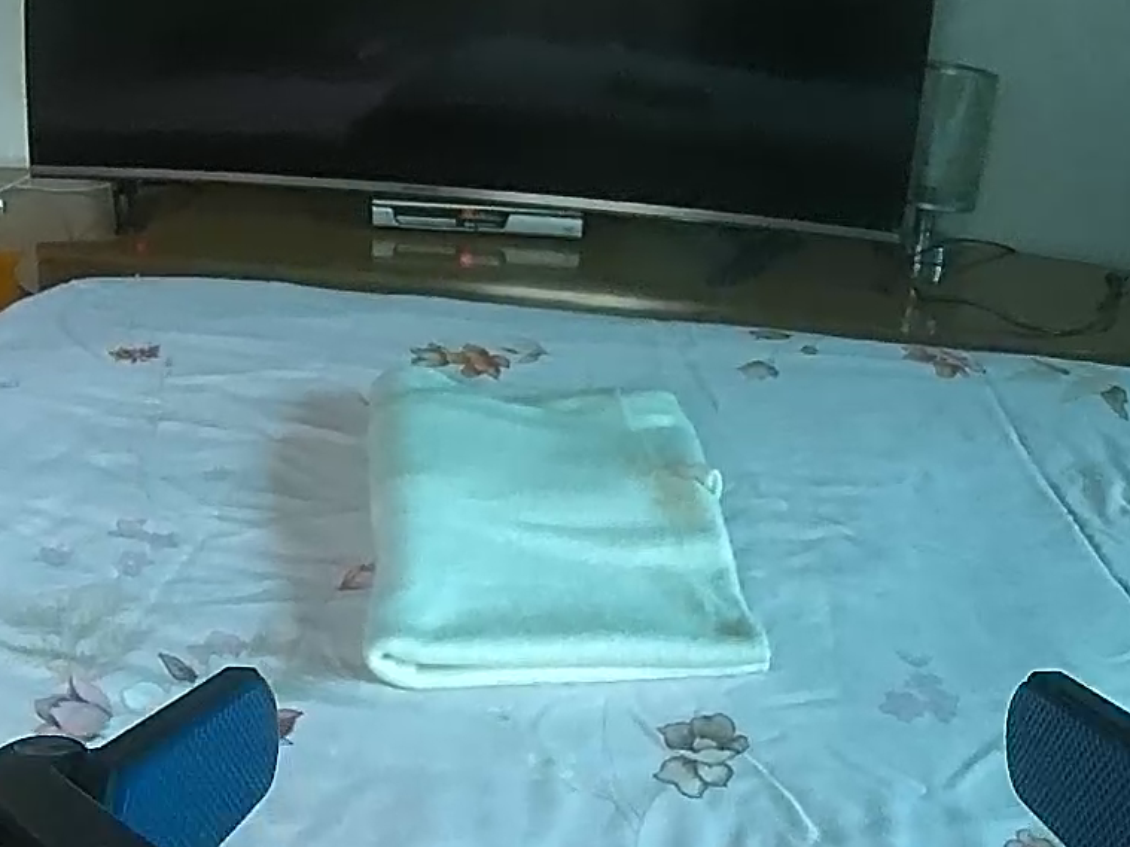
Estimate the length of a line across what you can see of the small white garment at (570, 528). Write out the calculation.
True size ~ 17.7 cm
Edges: (374, 528), (725, 528)
Size in pixels = 725 - 374 = 351 px
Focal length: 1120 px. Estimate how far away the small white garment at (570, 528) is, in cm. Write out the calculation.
Distance = focal length * true size / size in pixels = 1120 * 17.7 / 351 = 56.5 cm
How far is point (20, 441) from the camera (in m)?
0.624
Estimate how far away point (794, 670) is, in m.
0.514
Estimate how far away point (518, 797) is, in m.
0.419
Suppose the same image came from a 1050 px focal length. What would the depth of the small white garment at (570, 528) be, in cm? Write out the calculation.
Distance = focal length * true size / size in pixels = 1050 * 17.7 / 351 = 52.9 cm
